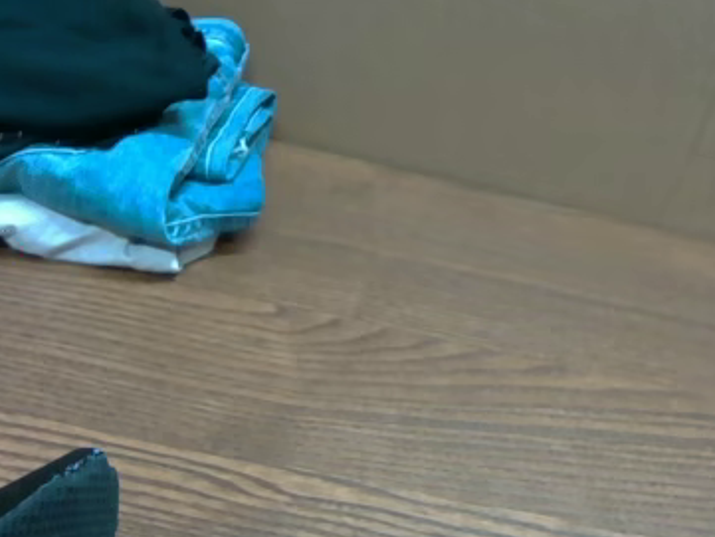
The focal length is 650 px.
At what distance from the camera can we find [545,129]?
0.570m

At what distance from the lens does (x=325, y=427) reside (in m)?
0.326

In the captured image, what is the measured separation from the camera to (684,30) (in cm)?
50.5

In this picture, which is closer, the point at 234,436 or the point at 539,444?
the point at 234,436

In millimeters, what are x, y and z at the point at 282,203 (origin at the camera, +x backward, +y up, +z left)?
(-518, 52, 58)

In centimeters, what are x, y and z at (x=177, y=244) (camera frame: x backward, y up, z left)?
(-39.5, 1.4, 10.6)

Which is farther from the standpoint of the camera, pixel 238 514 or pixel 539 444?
pixel 539 444

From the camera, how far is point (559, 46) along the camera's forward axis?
53.1cm

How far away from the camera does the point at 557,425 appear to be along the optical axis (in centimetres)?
35.0

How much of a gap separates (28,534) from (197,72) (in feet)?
1.177

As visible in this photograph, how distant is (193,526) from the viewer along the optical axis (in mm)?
272

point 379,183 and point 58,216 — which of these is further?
point 379,183

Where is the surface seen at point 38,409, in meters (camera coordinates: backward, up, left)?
(-0.312, -0.065, 0.145)

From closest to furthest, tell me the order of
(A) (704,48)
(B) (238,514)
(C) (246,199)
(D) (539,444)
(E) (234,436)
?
(B) (238,514)
(E) (234,436)
(D) (539,444)
(C) (246,199)
(A) (704,48)

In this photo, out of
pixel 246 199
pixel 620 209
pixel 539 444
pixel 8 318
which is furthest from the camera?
pixel 620 209

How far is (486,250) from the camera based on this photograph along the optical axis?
1.658 feet

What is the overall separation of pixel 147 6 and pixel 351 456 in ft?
1.013

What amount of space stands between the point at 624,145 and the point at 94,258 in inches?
17.51

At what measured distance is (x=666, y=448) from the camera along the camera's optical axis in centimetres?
34.6

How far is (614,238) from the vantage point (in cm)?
56.1

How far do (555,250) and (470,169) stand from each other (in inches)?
4.94

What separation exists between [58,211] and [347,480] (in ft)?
0.755

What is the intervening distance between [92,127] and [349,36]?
25.9cm
